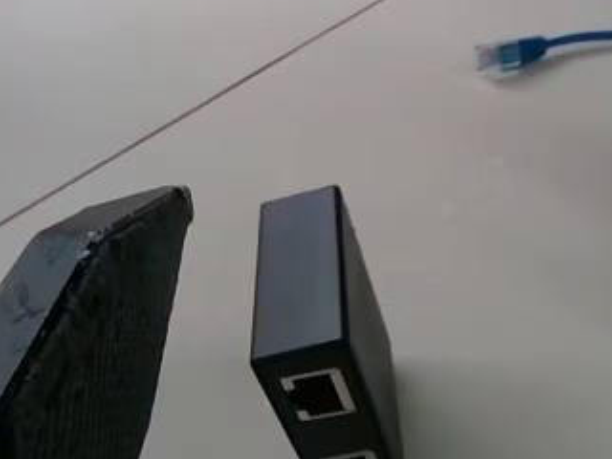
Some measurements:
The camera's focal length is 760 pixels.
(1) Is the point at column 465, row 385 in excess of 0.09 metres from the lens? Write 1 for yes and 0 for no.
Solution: 1
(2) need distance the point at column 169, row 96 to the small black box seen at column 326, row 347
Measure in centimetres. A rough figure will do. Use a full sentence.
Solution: A straight line from the point at column 169, row 96 to the small black box seen at column 326, row 347 would be 20 centimetres long.
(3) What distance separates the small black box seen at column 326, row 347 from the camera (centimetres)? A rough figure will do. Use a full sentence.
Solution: The small black box seen at column 326, row 347 is at a depth of 14 centimetres.
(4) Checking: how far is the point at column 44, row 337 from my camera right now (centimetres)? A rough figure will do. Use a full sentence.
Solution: The distance between the lens and the point at column 44, row 337 is 7 centimetres.
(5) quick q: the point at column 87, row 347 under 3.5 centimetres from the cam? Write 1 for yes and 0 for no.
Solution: 0
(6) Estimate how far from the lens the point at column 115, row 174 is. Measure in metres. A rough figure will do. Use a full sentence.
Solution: In camera coordinates, the point at column 115, row 174 has a depth of 0.28 metres.
